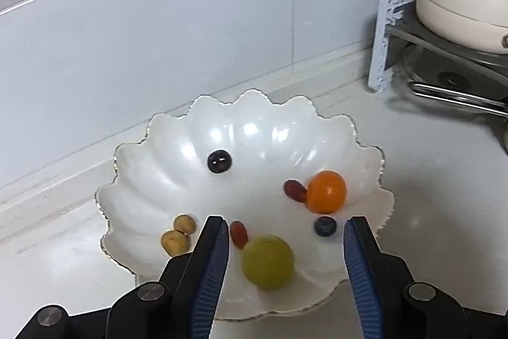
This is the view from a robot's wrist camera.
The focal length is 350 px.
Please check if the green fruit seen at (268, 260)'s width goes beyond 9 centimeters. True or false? False
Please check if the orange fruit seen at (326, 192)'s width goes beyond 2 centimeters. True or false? True
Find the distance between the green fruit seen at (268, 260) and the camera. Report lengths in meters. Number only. 0.288
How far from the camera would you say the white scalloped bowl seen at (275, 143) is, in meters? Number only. 0.433
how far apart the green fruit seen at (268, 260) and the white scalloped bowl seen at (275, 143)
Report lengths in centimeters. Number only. 17.4
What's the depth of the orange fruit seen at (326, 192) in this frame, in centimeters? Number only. 35.0
